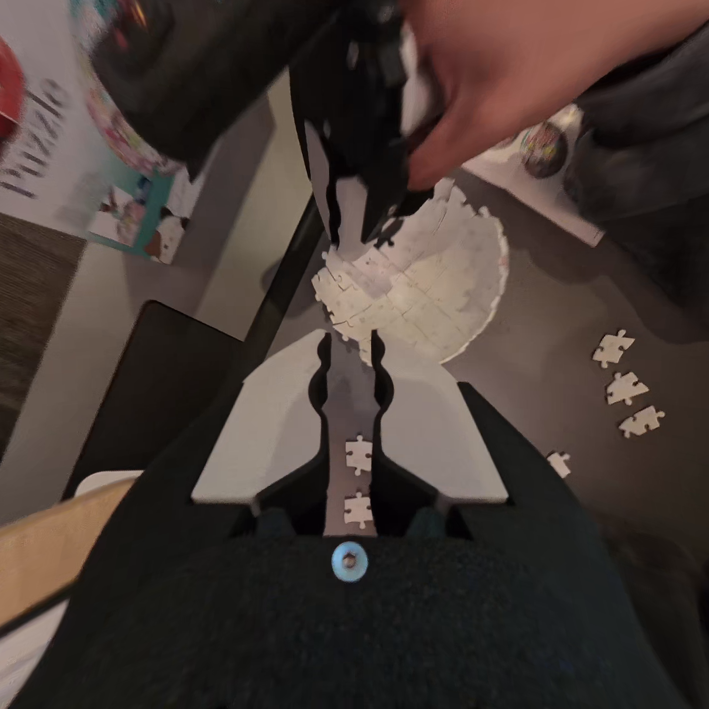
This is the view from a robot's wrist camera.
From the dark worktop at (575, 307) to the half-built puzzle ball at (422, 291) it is 16.2 cm.
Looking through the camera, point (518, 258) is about 28.1 cm away.
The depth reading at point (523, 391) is 29.6 cm.
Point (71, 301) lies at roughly 26.8 cm from the camera.
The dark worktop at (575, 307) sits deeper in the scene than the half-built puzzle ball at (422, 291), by 3.8 cm.
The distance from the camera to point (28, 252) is 89.0 cm.
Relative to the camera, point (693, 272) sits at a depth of 24.7 cm.
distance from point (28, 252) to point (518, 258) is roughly 130.3 cm
